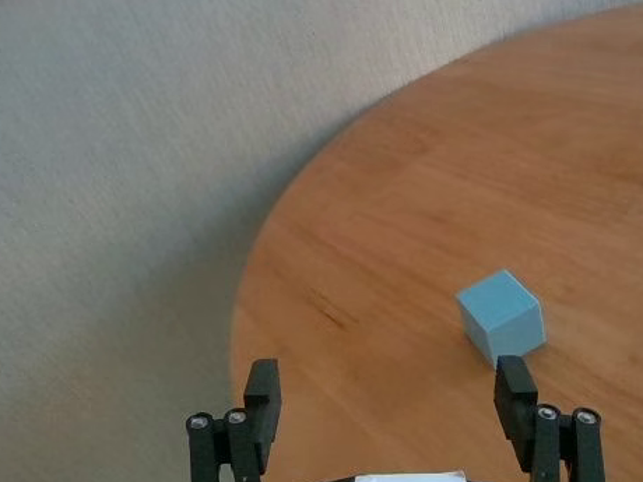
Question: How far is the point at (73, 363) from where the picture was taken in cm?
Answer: 58.5 cm.

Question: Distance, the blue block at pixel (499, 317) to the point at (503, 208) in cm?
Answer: 12.4 cm.

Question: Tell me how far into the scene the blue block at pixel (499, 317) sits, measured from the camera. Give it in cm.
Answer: 25.6 cm.

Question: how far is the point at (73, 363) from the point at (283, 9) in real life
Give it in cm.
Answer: 41.3 cm.

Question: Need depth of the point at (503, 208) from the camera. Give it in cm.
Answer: 35.9 cm.

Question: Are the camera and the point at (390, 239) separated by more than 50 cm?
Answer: No.

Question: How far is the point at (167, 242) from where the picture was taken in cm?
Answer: 55.3 cm.

